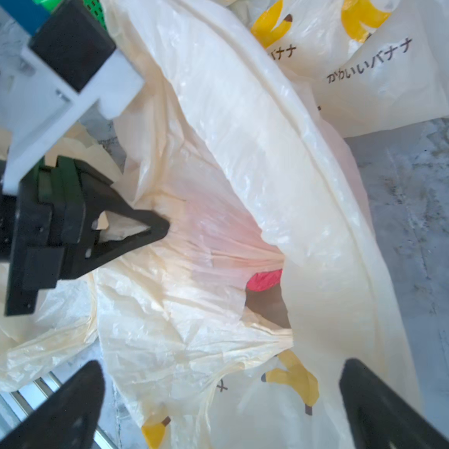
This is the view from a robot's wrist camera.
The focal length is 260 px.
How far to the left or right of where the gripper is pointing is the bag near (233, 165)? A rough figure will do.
4 mm right.
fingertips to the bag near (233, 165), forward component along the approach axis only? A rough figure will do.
70 mm.
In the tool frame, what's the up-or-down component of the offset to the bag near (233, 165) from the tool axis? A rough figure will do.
54 mm up.
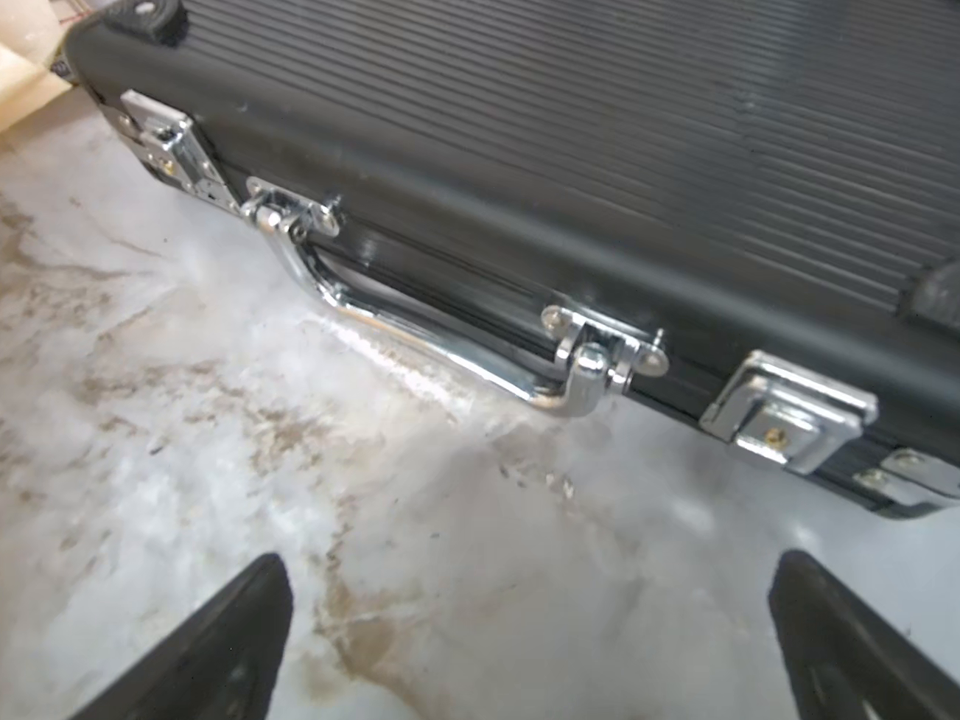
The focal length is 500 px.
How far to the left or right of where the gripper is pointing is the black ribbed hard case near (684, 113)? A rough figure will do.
42 mm right.
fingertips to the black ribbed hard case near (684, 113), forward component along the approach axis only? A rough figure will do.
87 mm.
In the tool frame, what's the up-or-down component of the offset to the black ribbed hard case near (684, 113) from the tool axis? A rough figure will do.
68 mm up.
